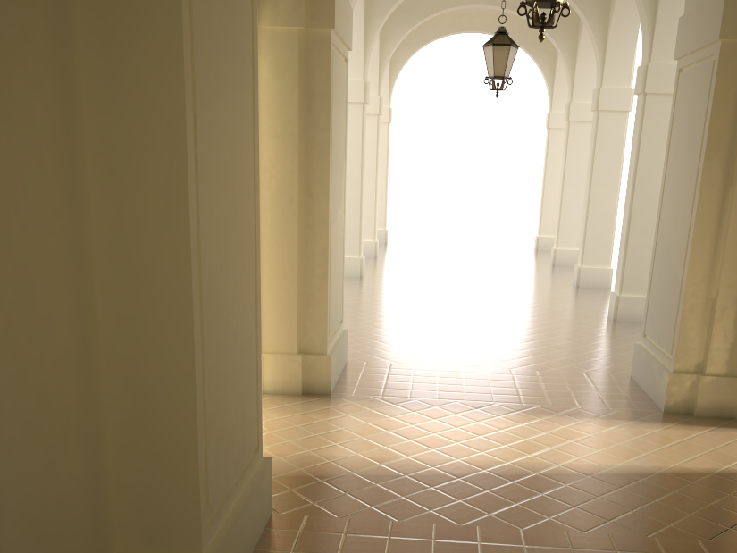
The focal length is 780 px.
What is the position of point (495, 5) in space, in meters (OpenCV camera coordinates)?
(3.06, -6.42, 20.06)

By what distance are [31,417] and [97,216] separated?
1.01 meters

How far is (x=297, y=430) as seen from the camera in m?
7.11

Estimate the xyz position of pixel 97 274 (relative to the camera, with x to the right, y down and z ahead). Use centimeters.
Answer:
(-125, 0, 369)

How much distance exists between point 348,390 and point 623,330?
576 centimetres

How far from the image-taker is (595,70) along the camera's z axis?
19.9m

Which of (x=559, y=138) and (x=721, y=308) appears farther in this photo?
(x=559, y=138)

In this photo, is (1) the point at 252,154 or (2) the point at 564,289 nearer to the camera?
(1) the point at 252,154

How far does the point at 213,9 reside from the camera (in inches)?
156

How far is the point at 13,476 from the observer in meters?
2.93

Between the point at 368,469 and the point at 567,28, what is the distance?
1639cm

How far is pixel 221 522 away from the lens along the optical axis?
4.20 metres

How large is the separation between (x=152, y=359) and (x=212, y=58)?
1.46 metres

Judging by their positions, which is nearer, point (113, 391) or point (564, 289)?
point (113, 391)

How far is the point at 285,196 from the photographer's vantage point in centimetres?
801

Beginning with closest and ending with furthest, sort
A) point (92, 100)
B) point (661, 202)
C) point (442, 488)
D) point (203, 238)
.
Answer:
point (92, 100)
point (203, 238)
point (442, 488)
point (661, 202)

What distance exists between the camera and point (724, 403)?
7828 mm

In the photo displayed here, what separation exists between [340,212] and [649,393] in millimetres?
4005

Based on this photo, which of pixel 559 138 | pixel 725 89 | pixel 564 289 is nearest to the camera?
pixel 725 89

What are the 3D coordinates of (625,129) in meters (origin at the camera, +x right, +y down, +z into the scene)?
(5.22, -2.94, 16.44)

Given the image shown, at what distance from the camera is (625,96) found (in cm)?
1630

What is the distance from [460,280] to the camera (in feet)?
56.5

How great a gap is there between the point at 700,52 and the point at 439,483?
17.0 ft
